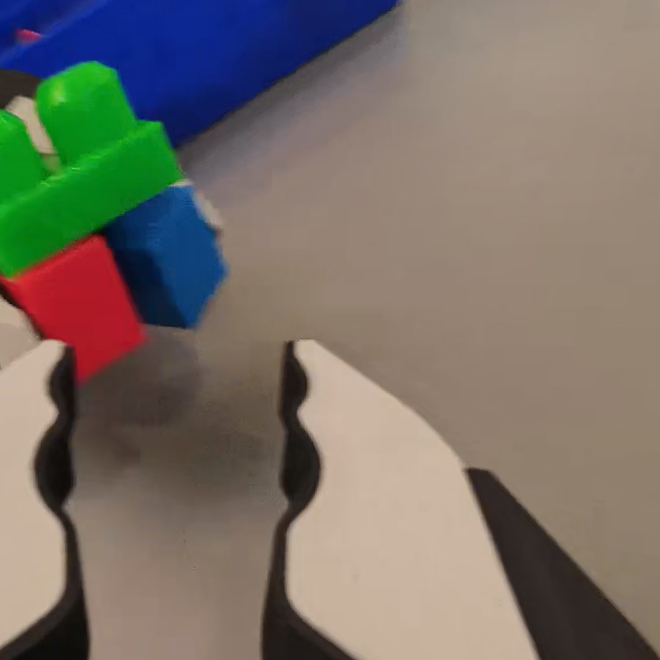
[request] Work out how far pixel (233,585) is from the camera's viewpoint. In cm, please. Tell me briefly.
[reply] The range from the camera to pixel (233,585) is 20.4 centimetres.
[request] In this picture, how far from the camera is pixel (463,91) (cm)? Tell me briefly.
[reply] In camera coordinates, pixel (463,91) has a depth of 38.5 centimetres.
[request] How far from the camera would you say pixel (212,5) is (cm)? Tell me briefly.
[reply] Measured from the camera, pixel (212,5) is 38.3 centimetres away.
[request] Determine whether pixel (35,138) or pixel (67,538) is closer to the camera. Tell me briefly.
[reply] Of pixel (67,538) and pixel (35,138), the one nearer the lens is pixel (67,538).
